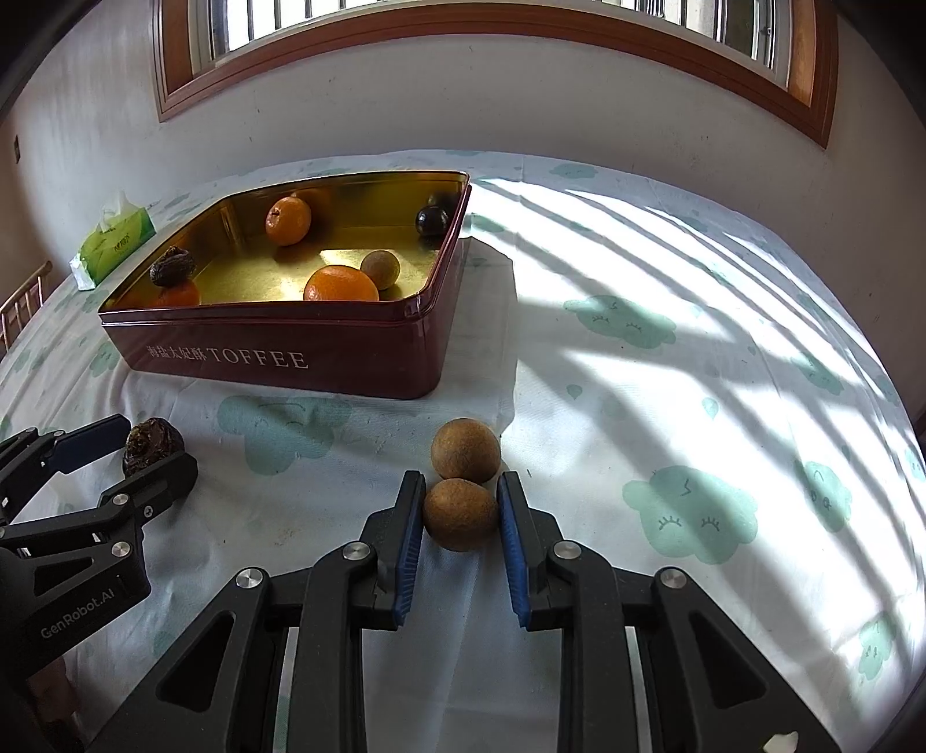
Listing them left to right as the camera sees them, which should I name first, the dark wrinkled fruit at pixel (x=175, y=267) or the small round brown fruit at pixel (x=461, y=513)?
the dark wrinkled fruit
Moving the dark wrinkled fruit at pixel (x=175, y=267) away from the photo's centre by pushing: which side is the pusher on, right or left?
right
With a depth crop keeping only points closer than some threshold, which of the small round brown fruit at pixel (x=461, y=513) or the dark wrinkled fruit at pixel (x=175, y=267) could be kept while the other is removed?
the small round brown fruit
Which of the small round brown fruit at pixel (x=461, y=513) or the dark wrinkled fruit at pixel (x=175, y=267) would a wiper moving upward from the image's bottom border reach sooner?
the small round brown fruit
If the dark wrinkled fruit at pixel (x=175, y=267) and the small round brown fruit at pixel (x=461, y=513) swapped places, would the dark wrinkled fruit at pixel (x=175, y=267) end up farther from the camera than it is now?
no
